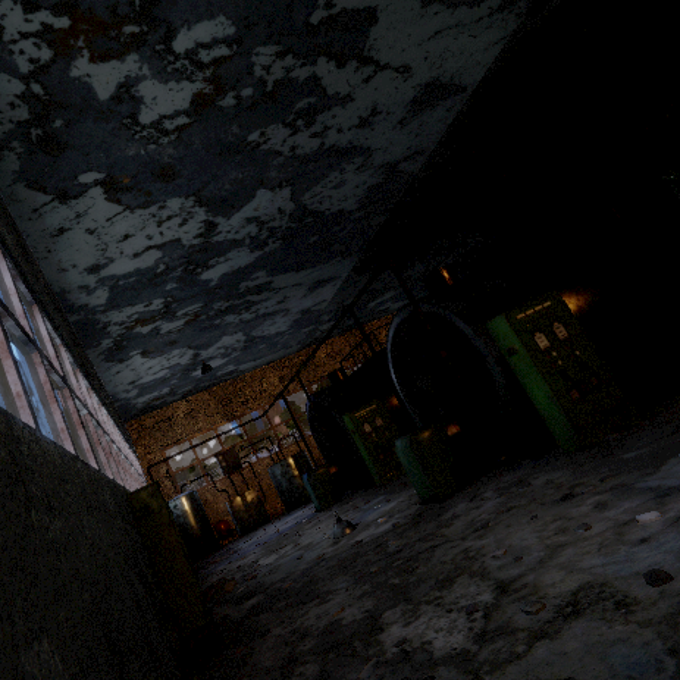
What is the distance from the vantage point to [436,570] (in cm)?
551

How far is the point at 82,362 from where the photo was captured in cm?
910

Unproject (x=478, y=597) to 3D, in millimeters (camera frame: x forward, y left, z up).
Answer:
(4398, -1226, -2347)

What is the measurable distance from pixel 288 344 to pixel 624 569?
19.3 m

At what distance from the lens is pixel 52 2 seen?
177 inches

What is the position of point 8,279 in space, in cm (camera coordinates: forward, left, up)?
(430, 327, 59)

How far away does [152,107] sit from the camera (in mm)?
6264

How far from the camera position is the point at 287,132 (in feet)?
27.1

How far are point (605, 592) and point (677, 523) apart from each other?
1.04m

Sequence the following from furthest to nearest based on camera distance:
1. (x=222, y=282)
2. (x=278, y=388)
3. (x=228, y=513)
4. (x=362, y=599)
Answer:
(x=278, y=388), (x=228, y=513), (x=222, y=282), (x=362, y=599)

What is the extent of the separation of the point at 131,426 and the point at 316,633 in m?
18.4

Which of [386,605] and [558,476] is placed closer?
[386,605]

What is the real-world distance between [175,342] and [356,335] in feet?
43.5

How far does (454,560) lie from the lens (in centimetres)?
558

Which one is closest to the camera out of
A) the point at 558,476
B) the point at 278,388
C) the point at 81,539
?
the point at 81,539

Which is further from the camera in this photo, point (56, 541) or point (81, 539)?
point (81, 539)

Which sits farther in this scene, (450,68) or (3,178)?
(450,68)

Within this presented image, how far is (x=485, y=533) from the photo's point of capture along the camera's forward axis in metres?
5.99

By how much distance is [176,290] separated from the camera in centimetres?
1150

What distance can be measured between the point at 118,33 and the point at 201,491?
1943 centimetres

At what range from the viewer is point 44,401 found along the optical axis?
4.03 meters

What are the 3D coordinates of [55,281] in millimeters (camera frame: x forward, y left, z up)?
(8591, 5551, 1129)

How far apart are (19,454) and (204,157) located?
22.0 ft
